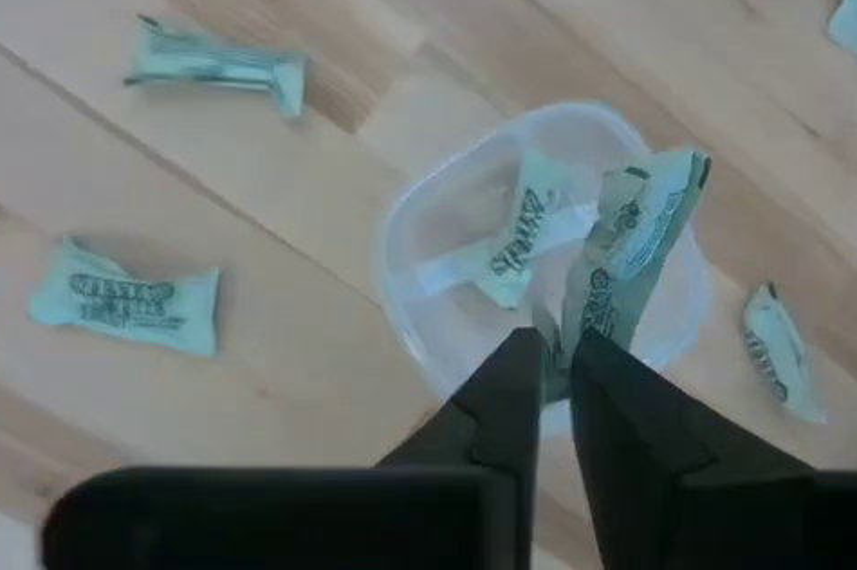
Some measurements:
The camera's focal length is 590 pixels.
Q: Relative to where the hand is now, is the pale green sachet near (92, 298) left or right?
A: Left
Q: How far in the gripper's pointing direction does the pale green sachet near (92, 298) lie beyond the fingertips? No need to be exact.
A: 8 cm
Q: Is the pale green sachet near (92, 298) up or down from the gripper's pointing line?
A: Down
